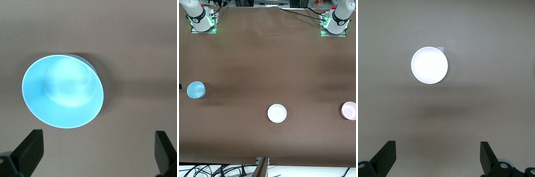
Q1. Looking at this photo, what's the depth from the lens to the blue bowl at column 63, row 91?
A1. 0.32 metres

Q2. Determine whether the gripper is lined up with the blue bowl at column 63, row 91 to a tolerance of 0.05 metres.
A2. no

